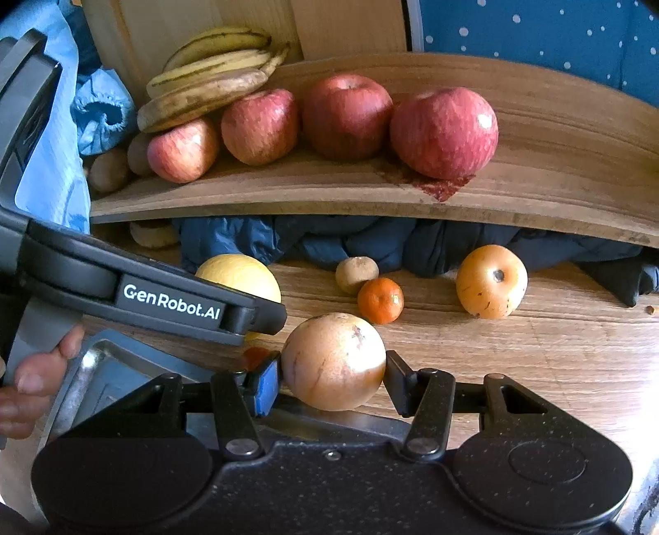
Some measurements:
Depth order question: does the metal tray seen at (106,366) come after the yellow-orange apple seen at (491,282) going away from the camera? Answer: Yep
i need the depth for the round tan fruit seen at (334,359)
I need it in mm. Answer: 117 millimeters
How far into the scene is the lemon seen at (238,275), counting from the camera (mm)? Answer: 174 millimeters
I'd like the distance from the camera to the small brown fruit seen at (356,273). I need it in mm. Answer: 205 millimeters
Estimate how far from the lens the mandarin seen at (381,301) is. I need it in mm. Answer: 188 millimeters
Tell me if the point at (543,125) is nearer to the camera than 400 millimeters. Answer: Yep
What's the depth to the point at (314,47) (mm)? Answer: 204 millimeters
